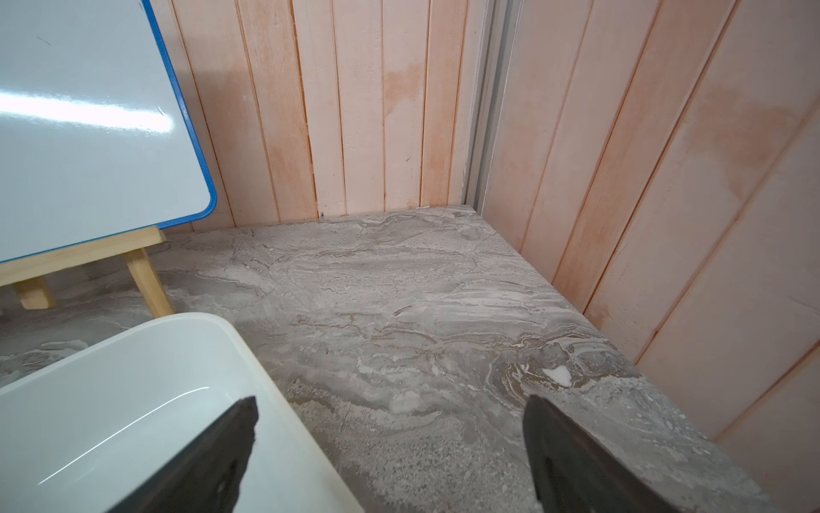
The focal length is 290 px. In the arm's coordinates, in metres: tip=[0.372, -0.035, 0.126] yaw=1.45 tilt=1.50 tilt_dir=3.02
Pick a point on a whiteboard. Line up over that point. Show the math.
Whiteboard: at (103, 169)
Where the gripper would land: below the picture
Gap right in the picture ≈ -0.252 m
Gap up in the picture ≈ 0.186 m
Picture right, in the arm's axes = (cos(yaw), sin(yaw)) = (cos(1.45), sin(1.45)) = (0.121, 0.993)
Picture up, in the arm's axes = (-sin(yaw), cos(yaw)) = (-0.993, 0.121)
Move = gap right * picture right + gap up * picture up = -0.252 * (0.121, 0.993) + 0.186 * (-0.993, 0.121) = (-0.215, -0.228) m
Target = tip + move = (0.372, -0.035) + (-0.215, -0.228) = (0.157, -0.263) m
Length of the move = sqrt((-0.215)^2 + (-0.228)^2) = 0.313 m
Lined up already (within 0.02 m)? 0.313 >= 0.02, so no
